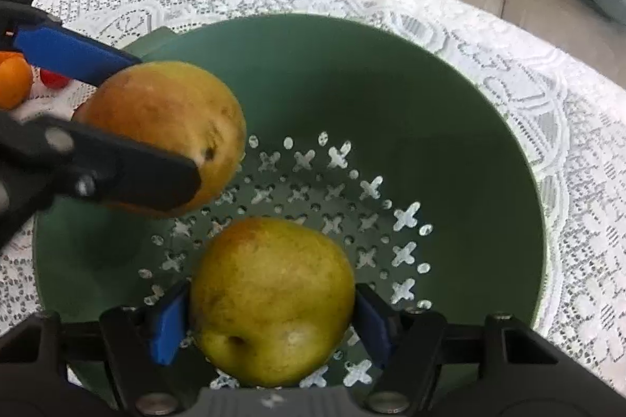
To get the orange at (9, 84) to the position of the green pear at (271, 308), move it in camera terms 209 mm right, 121 mm down and 141 mm back.
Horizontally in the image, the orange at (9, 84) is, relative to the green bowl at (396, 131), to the left.
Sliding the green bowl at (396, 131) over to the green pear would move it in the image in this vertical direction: down.
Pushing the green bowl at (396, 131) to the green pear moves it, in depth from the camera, closer
